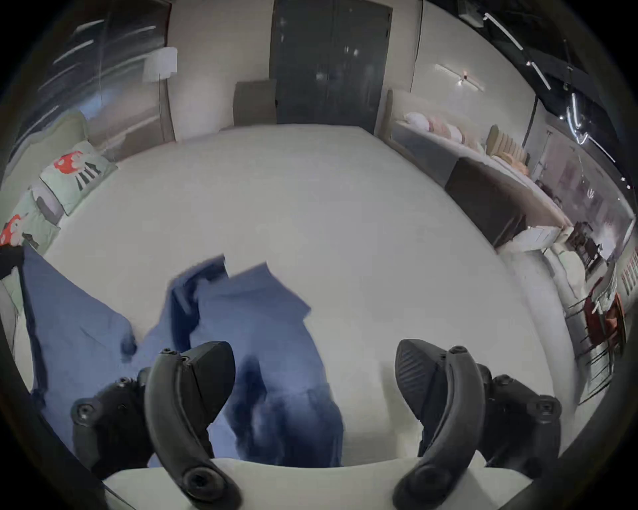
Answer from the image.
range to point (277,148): 53.3 centimeters
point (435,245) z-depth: 27.3 centimeters
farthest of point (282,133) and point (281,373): point (282,133)
